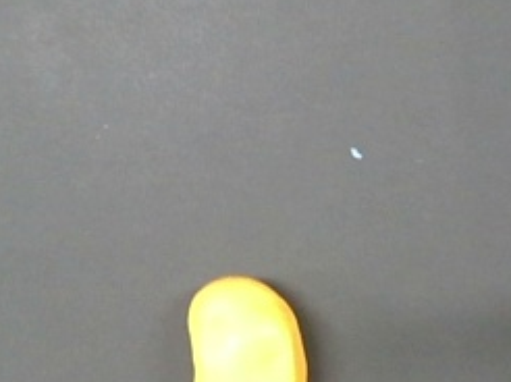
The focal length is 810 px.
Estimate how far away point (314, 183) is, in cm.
43.2
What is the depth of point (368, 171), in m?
0.43
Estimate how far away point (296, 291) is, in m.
0.44
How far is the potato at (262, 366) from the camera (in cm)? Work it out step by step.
Physical span ≈ 5.9 cm
Edges: (192, 372), (308, 363)
Apparent span = √((308 − 192)² + (372 − 363)²) = 116 px
Depth = focal length × physical span / apparent span = 810 × 5.9 / 116 = 41.2 cm
